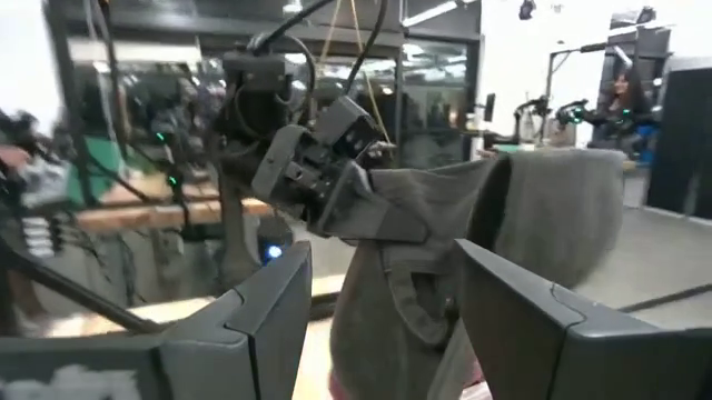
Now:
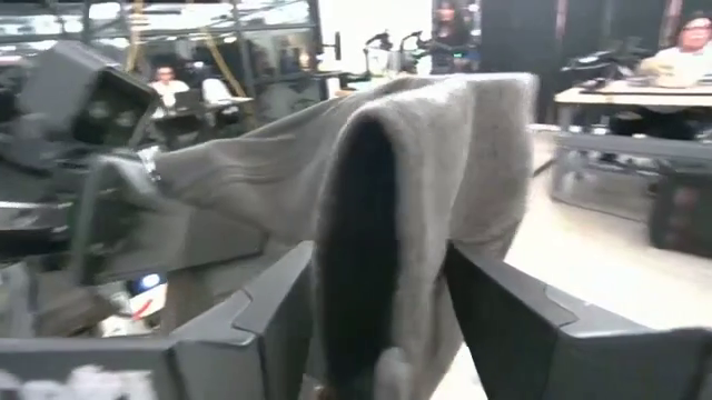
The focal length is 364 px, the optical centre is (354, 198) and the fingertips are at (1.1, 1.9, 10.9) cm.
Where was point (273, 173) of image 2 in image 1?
[439, 198]
